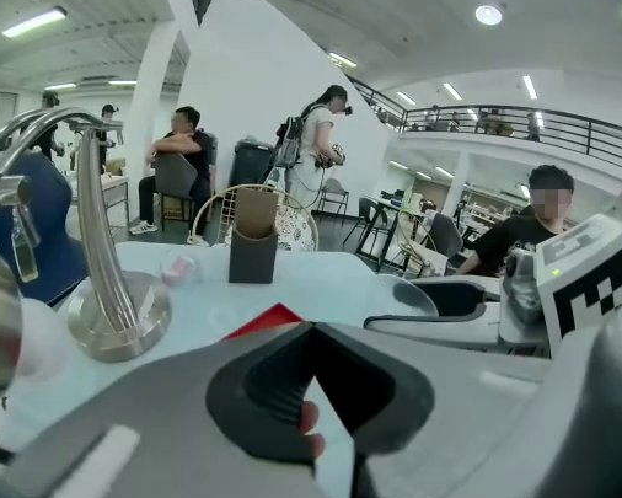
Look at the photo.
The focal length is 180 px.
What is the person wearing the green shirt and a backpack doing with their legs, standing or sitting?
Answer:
Standing, but the shirt is white, not green.
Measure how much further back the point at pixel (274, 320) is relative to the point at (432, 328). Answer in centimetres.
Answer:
16 cm
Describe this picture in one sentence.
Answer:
A gripper reaches over a pale table holding a dark open-topped holder and a curved metal stand, with several people sitting or standing in a large white room behind it.
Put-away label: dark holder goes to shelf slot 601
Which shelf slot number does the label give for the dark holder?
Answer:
Slot 601
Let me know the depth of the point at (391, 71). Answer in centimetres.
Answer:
379 cm
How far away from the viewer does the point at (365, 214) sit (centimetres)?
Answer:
224 cm
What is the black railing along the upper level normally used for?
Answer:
It keeps people from falling off the edge of the upper floor.
